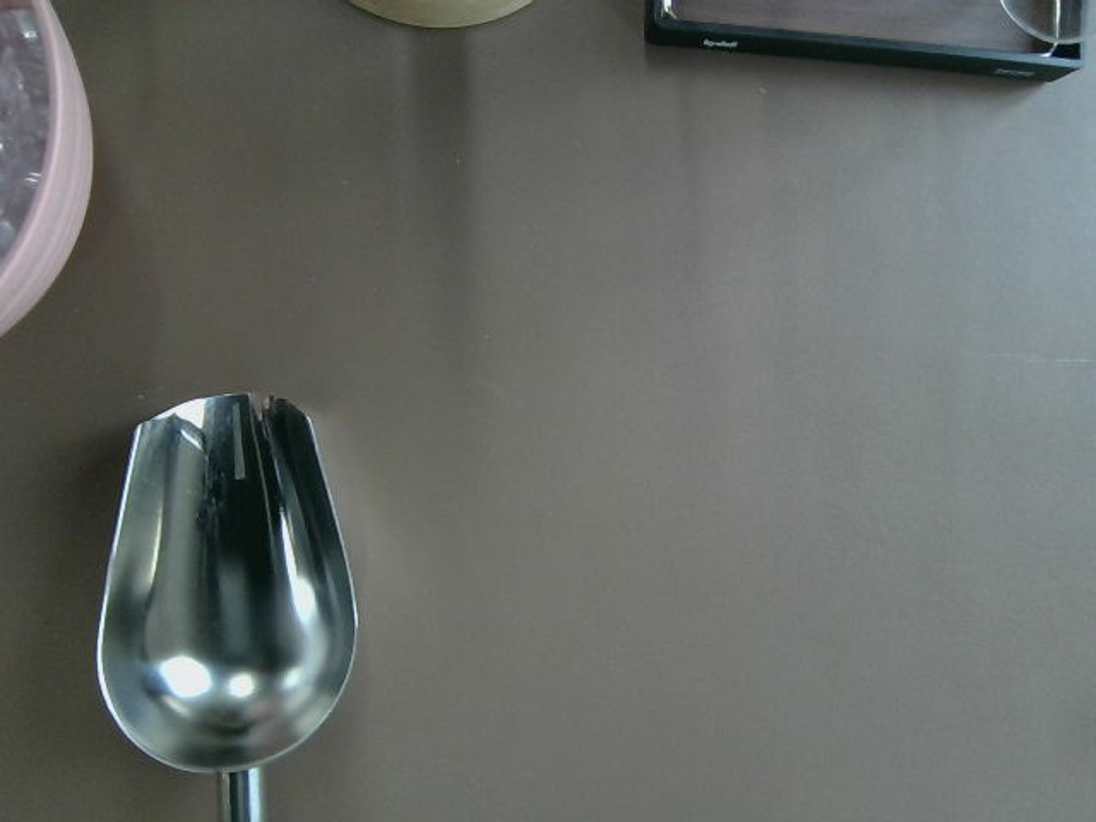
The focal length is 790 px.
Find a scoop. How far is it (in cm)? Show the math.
Position in the image: (230, 615)
Edges: (207, 772), (261, 397)
Span in the image = √((261 - 207)² + (772 - 397)²) = 379 px
Physical span ≈ 14.7 cm
Distance from the camera = focal length × physical span / span in the image = 790 × 14.7 / 379 = 30.6 cm
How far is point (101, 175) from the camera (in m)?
0.338
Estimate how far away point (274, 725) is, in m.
0.311
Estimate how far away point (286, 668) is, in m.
0.317
